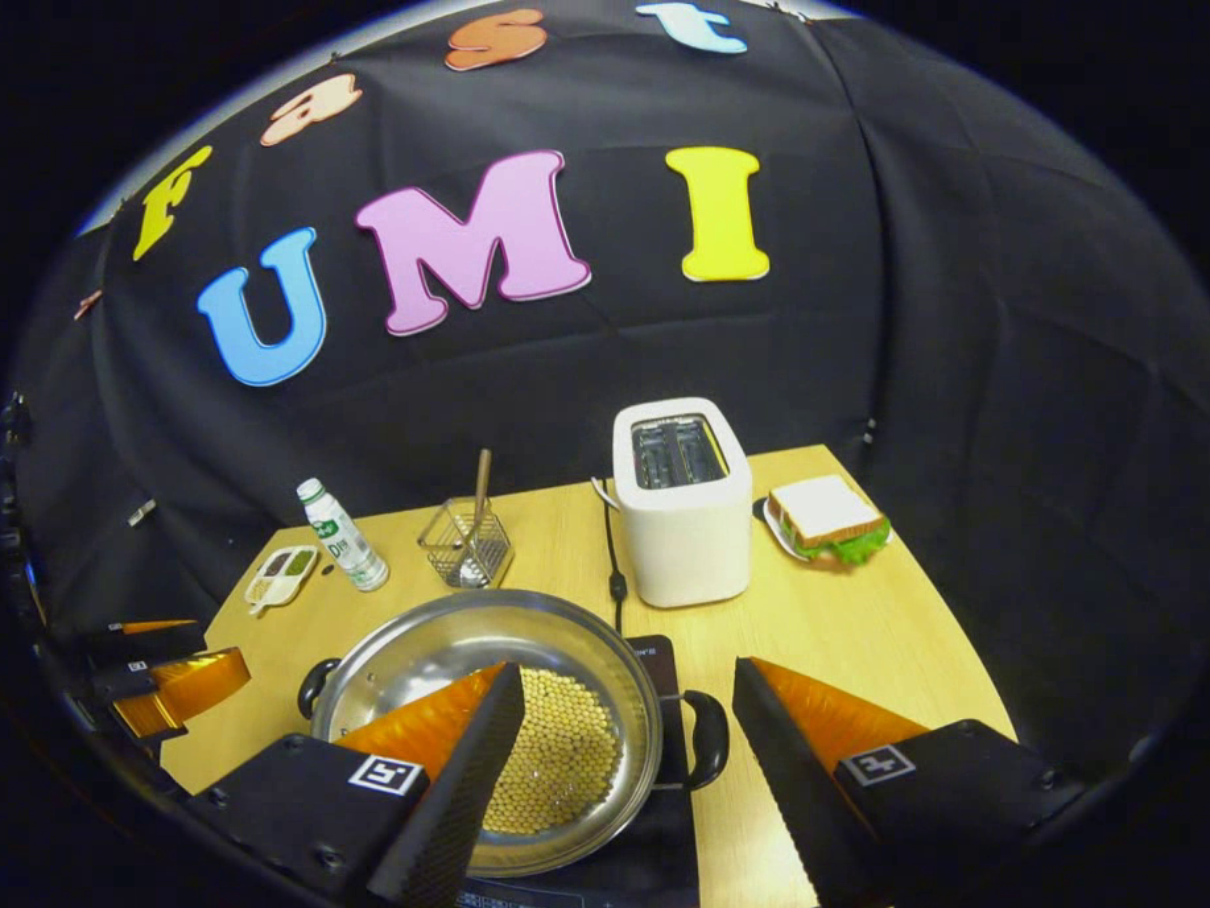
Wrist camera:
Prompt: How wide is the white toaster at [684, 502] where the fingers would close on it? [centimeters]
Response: Approximately 11.9 cm

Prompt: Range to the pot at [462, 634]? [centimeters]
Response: Approximately 32.5 cm

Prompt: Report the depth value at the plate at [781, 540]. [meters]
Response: Approximately 0.489 m

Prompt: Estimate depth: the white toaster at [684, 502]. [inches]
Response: Approximately 14.3 in

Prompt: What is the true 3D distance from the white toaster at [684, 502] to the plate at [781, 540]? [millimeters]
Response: Approximately 198 mm

